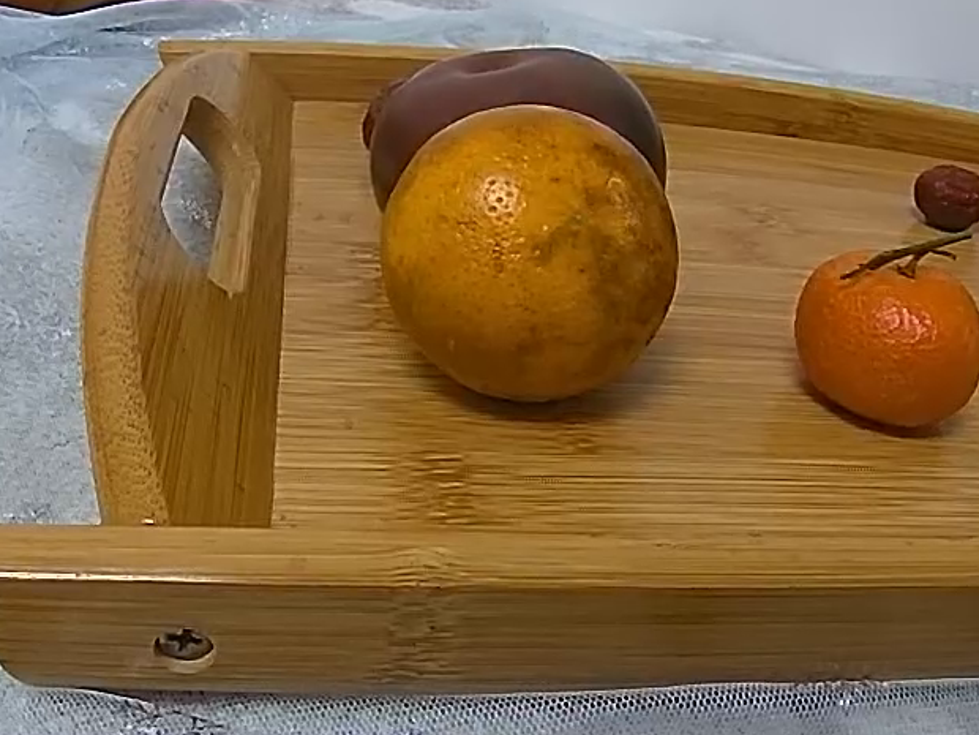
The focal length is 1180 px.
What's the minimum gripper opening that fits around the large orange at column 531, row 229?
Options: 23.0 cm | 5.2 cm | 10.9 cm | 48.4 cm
5.2 cm
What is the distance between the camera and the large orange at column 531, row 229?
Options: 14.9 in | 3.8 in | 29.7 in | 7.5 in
7.5 in
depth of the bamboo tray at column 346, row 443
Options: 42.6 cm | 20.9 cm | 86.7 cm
20.9 cm
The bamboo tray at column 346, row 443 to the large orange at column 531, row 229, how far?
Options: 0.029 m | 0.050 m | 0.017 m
0.050 m
